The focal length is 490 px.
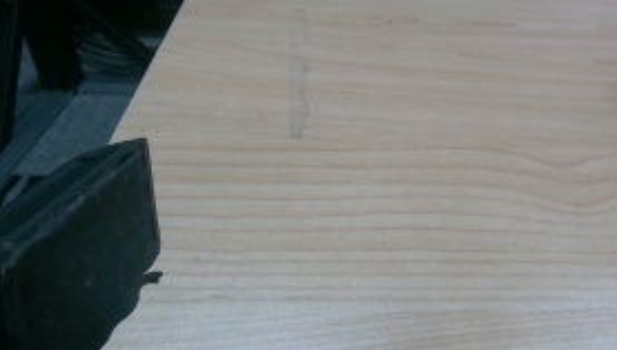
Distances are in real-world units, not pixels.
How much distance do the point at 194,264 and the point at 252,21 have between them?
8.11 inches

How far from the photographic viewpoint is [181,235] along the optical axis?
0.18 m

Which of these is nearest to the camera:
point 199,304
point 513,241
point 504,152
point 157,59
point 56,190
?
point 56,190

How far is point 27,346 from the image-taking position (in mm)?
59

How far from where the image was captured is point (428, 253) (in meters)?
0.17

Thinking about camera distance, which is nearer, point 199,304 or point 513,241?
point 199,304

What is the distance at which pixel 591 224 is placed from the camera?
184 millimetres

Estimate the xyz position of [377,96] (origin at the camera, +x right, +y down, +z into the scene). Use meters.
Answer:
(0.037, -0.041, 0.253)

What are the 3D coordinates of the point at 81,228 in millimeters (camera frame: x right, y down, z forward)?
(-30, 7, 68)

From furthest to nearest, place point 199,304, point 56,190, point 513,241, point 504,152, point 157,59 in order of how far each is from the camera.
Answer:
1. point 157,59
2. point 504,152
3. point 513,241
4. point 199,304
5. point 56,190

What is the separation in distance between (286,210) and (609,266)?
0.12 metres

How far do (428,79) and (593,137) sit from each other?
91mm

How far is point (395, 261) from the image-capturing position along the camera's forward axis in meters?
0.17

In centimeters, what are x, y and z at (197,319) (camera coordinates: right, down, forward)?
(-3.3, 4.3, 15.0)

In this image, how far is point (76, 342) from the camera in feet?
0.22

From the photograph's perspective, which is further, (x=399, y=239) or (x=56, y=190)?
(x=399, y=239)

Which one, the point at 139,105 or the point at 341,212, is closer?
the point at 341,212

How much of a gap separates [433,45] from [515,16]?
0.10 m

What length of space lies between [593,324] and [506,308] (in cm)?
2.7

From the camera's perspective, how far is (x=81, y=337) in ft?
0.23

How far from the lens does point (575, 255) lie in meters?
0.17

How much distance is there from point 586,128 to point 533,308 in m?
0.12

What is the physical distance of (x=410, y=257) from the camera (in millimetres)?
170
